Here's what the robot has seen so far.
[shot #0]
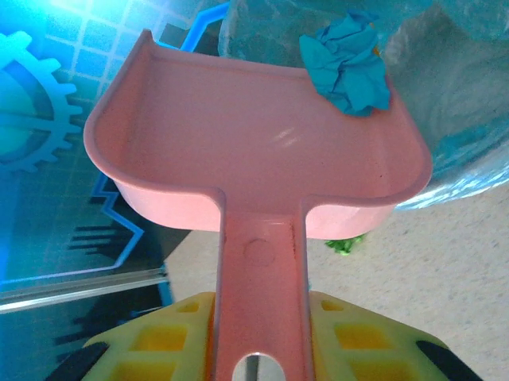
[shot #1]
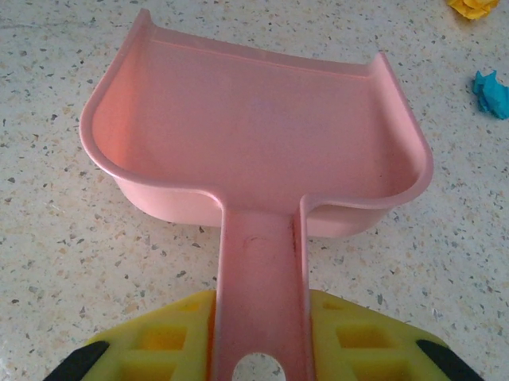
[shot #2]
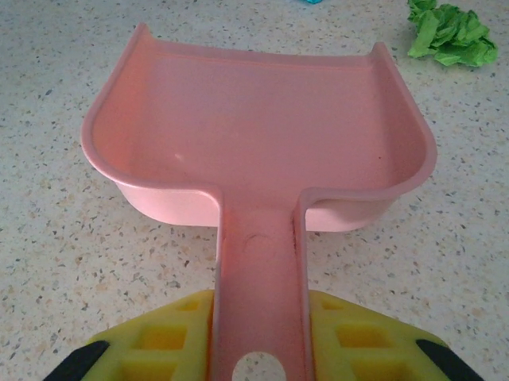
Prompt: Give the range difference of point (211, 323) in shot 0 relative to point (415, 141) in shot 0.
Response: -5.2 cm

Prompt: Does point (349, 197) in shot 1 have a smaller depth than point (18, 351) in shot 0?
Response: Yes

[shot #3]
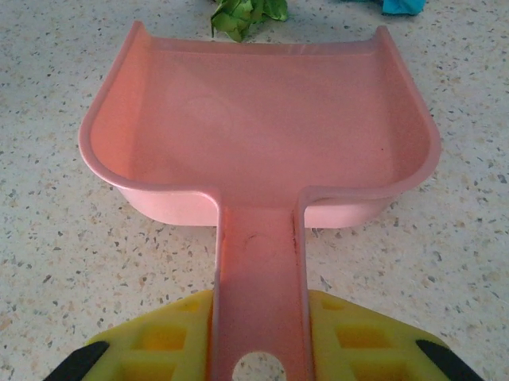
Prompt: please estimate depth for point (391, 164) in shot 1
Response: 15.0 cm

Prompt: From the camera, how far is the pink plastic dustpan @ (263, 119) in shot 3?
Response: 15.7 cm

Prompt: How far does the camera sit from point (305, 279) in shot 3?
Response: 8.4 cm

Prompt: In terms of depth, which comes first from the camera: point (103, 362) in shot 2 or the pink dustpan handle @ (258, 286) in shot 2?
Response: Point (103, 362) in shot 2

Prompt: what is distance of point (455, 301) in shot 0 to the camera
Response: 38.9 cm

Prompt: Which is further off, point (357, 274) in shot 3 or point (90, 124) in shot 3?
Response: Point (357, 274) in shot 3

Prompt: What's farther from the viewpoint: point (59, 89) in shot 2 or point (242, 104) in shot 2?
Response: Point (59, 89) in shot 2

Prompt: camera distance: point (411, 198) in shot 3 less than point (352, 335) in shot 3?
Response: No

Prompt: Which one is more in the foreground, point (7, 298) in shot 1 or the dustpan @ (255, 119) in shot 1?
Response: Point (7, 298) in shot 1

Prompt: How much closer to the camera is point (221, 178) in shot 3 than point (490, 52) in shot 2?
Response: 7.0 cm

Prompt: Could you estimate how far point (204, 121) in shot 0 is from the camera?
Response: 16.3 cm

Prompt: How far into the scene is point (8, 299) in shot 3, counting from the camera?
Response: 14.3 cm

